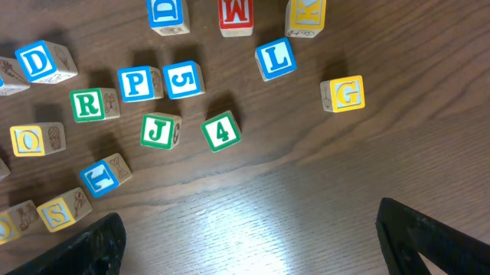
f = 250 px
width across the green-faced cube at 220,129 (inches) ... 1.2
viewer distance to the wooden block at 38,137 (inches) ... 9.3
